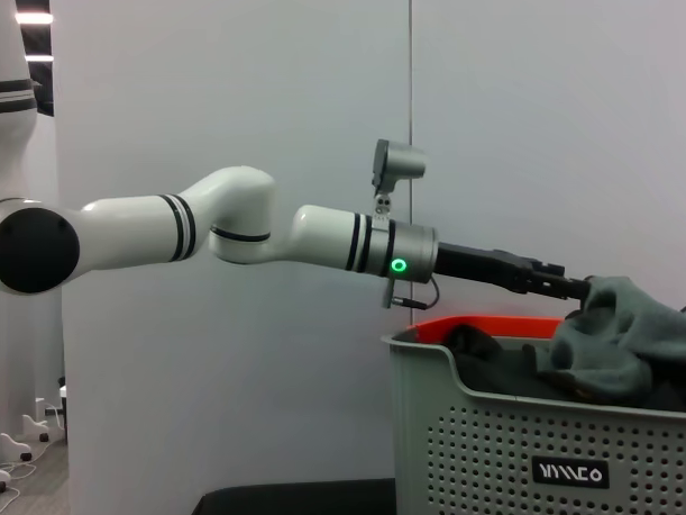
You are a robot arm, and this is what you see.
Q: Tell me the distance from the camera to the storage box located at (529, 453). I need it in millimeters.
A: The depth is 558 mm.
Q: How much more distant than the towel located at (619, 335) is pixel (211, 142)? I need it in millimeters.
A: Depth difference is 220 mm.
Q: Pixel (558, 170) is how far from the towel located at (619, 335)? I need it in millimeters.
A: It's about 300 mm.
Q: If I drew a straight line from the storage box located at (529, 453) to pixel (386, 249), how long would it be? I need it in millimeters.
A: The distance is about 222 mm.
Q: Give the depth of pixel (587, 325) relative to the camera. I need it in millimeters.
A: That's 643 mm.
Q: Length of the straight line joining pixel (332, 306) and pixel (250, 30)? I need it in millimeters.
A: Looks like 345 mm.
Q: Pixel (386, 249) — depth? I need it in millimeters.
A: Close to 648 mm.
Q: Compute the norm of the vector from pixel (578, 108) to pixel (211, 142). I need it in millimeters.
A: The distance is about 453 mm.
